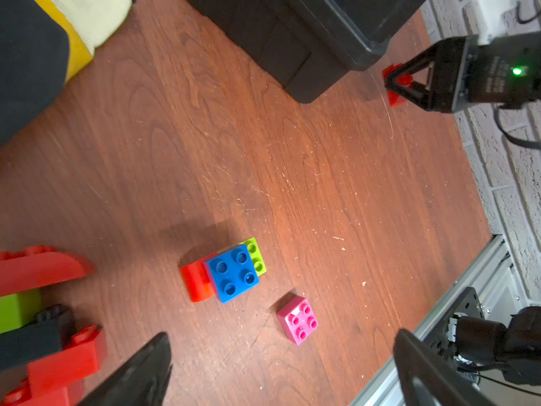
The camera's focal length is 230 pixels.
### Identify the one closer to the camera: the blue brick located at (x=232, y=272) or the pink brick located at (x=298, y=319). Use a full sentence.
Of the blue brick located at (x=232, y=272) and the pink brick located at (x=298, y=319), the one in front from the camera's view is the blue brick.

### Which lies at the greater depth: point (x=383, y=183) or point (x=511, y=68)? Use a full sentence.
Of point (x=383, y=183) and point (x=511, y=68), the one farther from the camera is point (x=383, y=183).

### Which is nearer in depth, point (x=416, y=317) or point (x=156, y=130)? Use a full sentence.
Comparing point (x=416, y=317) with point (x=156, y=130), the nearer to the camera is point (x=156, y=130).

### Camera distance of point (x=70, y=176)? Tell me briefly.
The camera's distance to point (x=70, y=176) comes out to 18.9 centimeters.

